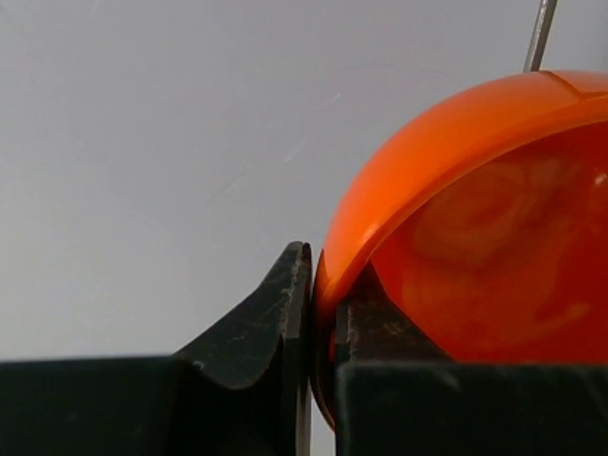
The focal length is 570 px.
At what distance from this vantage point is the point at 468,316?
0.551ft

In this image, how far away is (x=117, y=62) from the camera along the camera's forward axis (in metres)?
0.31

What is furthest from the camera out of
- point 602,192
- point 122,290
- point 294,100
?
point 122,290

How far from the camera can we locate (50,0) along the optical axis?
295mm

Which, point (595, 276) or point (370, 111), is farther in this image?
point (370, 111)

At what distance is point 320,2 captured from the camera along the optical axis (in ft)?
0.99

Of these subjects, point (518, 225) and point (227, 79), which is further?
point (227, 79)

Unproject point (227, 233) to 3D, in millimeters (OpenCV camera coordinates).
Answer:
(-49, 3, 379)

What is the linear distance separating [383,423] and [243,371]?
0.04m

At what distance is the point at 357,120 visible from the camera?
0.34 metres

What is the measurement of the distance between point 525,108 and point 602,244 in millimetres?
84

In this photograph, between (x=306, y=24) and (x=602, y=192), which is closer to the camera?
(x=602, y=192)

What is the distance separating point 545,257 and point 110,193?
27.2cm

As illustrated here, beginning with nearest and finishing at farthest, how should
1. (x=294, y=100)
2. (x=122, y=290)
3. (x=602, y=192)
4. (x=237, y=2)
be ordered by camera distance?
1. (x=602, y=192)
2. (x=237, y=2)
3. (x=294, y=100)
4. (x=122, y=290)

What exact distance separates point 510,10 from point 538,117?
0.26 m

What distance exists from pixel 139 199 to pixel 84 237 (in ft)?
0.15

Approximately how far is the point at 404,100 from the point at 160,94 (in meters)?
0.14

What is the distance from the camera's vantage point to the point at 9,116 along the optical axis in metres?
0.33

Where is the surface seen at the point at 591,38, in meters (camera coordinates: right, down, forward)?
(0.170, -0.112, 0.317)

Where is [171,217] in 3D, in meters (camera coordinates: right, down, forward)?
(-0.083, -0.007, 0.370)

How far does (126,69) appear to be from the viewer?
31.6cm

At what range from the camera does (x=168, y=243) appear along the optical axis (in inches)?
14.99

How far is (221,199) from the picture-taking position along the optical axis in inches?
14.37
